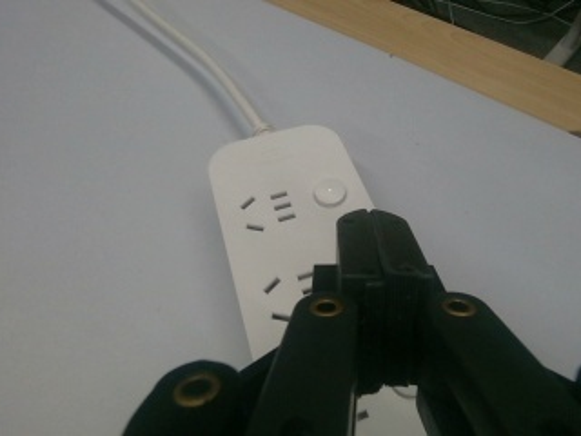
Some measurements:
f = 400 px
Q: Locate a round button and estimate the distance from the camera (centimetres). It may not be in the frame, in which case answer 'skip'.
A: (329,193), 17.8 cm
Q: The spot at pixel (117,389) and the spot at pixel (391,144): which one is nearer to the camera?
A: The nearer to the camera, of the spot at pixel (117,389) and the spot at pixel (391,144), is the spot at pixel (117,389).
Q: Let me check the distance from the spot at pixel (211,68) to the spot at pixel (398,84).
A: From the spot at pixel (211,68) to the spot at pixel (398,84) it is 12.5 cm.
